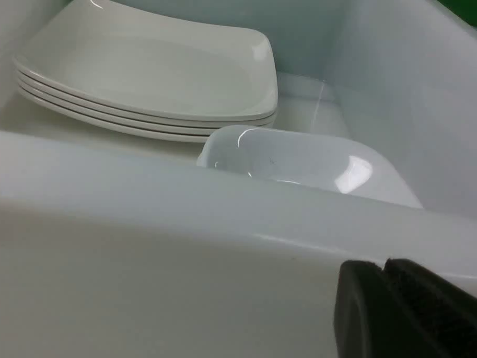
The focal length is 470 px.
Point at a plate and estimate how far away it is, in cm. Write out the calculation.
Position in the image: (148, 63)
Endpoints: (33, 37), (277, 88)
Span in pixels = sqrt((277 - 33)^2 + (88 - 37)^2) = 249 px
Physical span: about 23.3 cm
Depth = focal length * physical span / span in pixels = 470 * 23.3 / 249 = 44.0 cm
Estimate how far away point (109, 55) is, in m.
0.466
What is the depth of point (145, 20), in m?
0.536
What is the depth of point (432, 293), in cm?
8.9
